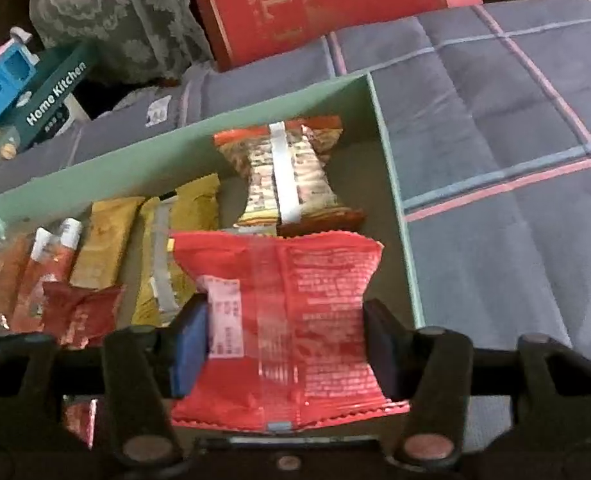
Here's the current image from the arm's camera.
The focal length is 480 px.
Let me know the depth of point 586,277.
22.0 cm

Is point 365,167 in excess of 78 cm from the lens?
No

What is the range offset of point 4,105 behind point 347,175?
49.4 cm

What's the depth to point 250,188?
27.1 cm

I want to know how far point 331,223 is from the camera.
27.5 cm

